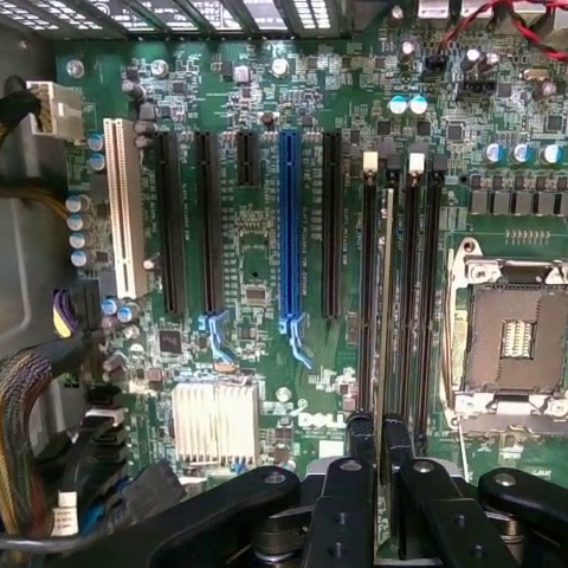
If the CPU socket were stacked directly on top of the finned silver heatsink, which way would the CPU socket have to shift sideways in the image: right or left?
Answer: Left.
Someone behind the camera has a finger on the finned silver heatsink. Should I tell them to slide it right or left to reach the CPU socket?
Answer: Right.
